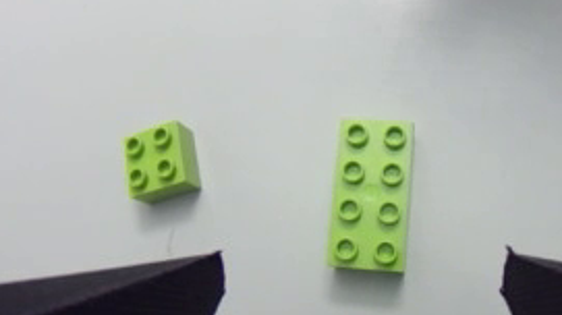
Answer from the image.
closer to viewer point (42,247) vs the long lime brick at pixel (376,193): the long lime brick at pixel (376,193)
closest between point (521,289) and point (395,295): point (521,289)
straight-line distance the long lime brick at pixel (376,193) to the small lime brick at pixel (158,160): 101 mm
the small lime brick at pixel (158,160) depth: 217 mm
